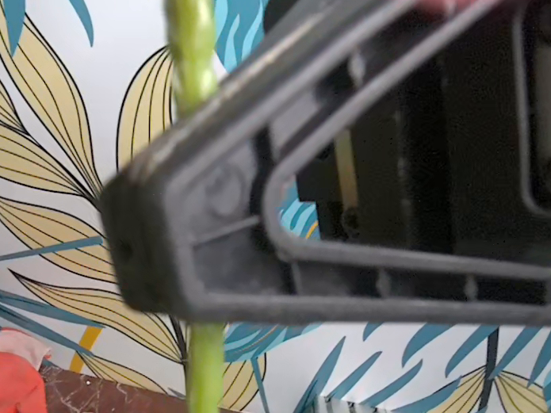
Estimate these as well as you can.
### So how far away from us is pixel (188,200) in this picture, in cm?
5.5 centimeters

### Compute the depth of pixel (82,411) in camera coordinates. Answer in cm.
50.9 centimeters

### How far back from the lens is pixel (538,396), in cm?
66.7 centimeters

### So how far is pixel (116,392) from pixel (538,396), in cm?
50.0 centimeters

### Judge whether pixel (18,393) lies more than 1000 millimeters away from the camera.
No

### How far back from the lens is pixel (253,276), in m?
0.060 meters

